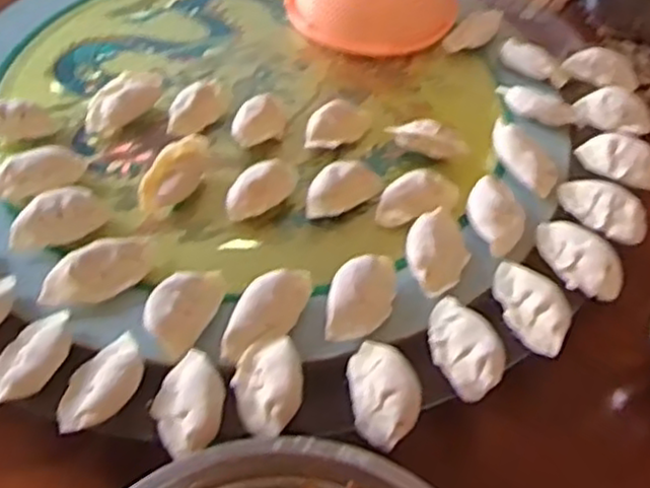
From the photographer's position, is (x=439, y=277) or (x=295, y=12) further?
(x=295, y=12)

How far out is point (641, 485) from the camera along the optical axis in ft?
1.65

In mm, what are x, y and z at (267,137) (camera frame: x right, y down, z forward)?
(-48, -88, 601)

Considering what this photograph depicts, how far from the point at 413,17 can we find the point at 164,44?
24.0 centimetres

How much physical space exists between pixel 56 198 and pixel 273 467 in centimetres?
25.5

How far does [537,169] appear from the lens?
57.8 cm

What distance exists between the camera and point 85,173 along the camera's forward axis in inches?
22.70

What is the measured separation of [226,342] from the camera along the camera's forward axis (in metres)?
0.47

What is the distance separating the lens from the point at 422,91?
0.67 meters

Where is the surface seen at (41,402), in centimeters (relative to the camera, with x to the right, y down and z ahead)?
(-17.7, 9.9, 45.4)

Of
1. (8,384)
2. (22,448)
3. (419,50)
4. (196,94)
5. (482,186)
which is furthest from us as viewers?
(419,50)

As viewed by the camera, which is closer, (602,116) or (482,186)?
(482,186)

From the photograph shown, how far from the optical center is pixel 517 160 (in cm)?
57.7

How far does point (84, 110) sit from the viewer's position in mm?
618

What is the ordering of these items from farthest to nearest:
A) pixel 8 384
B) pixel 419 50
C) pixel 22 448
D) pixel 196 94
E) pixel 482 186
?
pixel 419 50 → pixel 196 94 → pixel 482 186 → pixel 22 448 → pixel 8 384

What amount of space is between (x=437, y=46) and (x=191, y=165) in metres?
0.29

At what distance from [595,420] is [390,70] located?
1.190 feet

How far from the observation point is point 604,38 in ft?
2.63

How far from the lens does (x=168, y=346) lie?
46.7 cm

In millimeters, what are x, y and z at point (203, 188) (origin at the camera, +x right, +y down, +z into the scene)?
(-97, -44, 579)

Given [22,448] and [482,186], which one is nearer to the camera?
[22,448]

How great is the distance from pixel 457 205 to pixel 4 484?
372 mm

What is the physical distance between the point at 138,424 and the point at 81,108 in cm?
30.2
